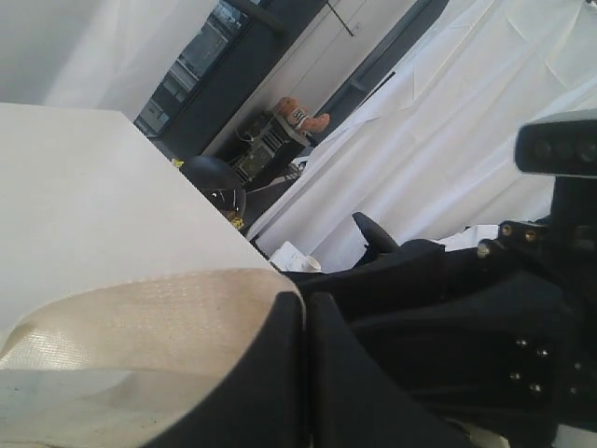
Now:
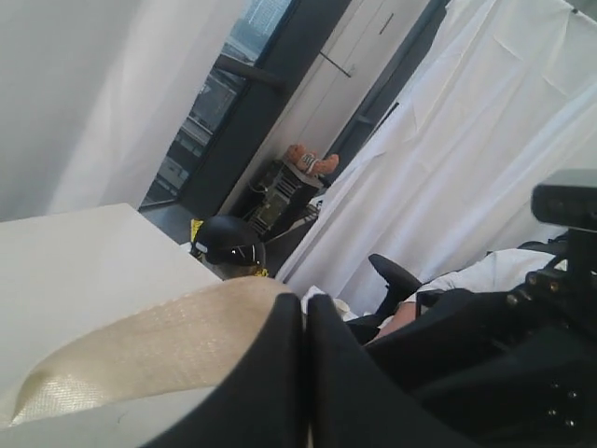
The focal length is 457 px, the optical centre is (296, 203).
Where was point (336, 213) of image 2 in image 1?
[320, 173]
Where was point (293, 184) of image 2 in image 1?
[280, 138]
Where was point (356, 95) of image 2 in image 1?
[356, 56]
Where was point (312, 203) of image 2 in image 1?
[294, 163]
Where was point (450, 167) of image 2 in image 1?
[440, 141]
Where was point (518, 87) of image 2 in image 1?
[520, 69]
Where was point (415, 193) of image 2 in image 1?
[402, 163]
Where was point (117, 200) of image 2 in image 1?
[112, 111]
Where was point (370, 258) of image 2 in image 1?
[354, 215]
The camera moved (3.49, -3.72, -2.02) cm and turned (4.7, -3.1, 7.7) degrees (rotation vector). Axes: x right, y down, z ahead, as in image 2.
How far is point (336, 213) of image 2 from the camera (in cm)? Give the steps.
In image 1: (320, 173)
Lens distortion: small
Without the rotation = (320, 173) rotated by (-4.7, 3.1, -7.7) degrees = (343, 206)
Disparity in x = 343 − 336 = 7 px, too small to triangulate
Estimated depth ≈ 223.4 cm
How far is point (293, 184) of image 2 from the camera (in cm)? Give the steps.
In image 1: (280, 138)
Lens distortion: small
Without the rotation = (280, 138) rotated by (-4.7, 3.1, -7.7) degrees = (299, 177)
Disparity in y = 177 − 184 = -7 px, too small to triangulate
Estimated depth ≈ 252.1 cm
